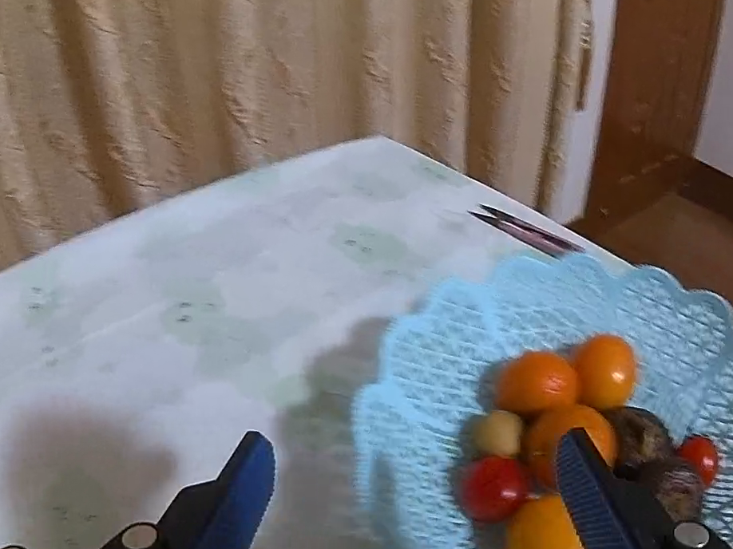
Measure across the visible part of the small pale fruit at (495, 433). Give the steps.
True size ≈ 2.2 cm
Endpoints: (472, 432), (521, 435)
Size in pixels = √((521 - 472)² + (435 - 432)²) = 49 px
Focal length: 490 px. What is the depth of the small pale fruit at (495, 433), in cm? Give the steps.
Depth = focal length · true size / size in pixels = 490 · 2.2 / 49 = 22.0 cm
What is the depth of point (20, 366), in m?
0.262
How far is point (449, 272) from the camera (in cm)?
34.3
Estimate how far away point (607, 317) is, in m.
0.263
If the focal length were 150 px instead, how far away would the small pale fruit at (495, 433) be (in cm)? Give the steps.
Depth = focal length · true size / size in pixels = 150 · 2.2 / 49 = 6.7 cm
